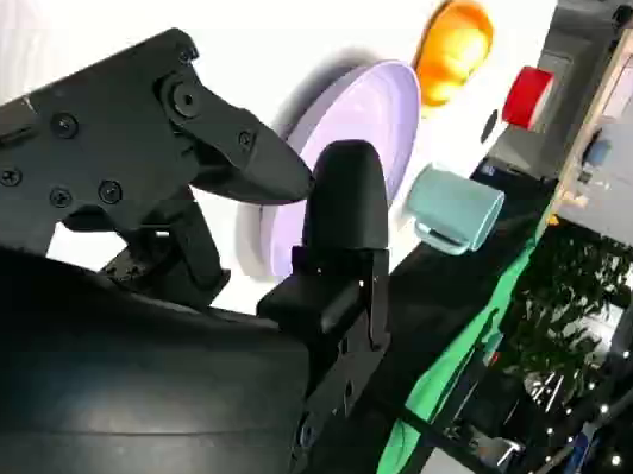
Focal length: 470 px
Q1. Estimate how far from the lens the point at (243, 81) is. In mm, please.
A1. Somewhere near 253 mm.

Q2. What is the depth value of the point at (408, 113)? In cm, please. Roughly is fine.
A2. About 41 cm.

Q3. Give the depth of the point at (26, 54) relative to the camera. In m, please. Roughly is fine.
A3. About 0.16 m from the camera.

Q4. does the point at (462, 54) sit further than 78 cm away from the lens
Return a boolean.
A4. false

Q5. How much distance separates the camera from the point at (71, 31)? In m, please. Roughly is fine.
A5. 0.17 m, roughly.

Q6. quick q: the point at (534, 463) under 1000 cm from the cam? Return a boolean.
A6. true

